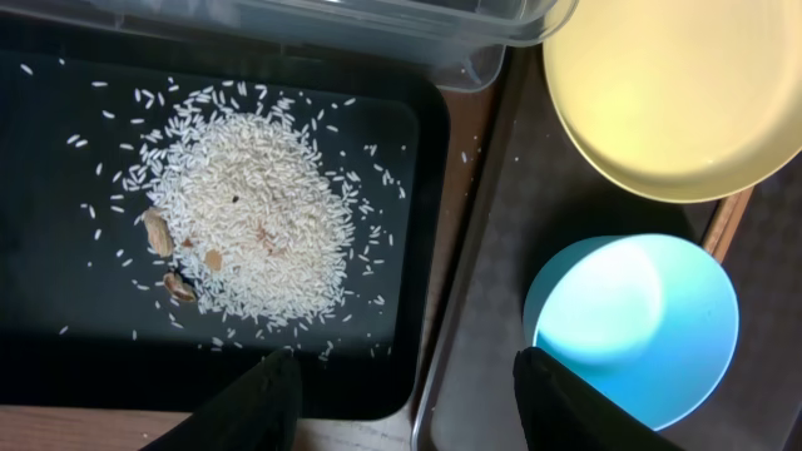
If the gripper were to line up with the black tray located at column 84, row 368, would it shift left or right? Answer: Confirmed: left.
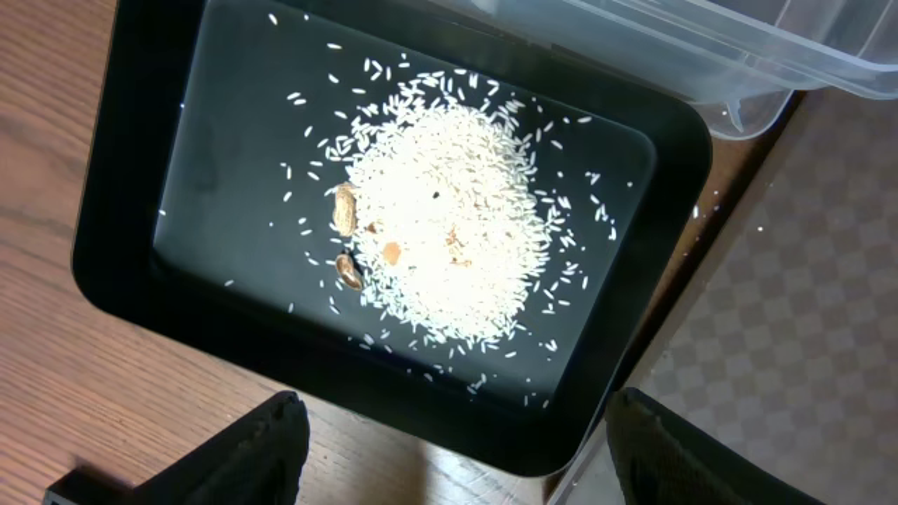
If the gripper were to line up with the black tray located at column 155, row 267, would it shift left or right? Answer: Confirmed: left.
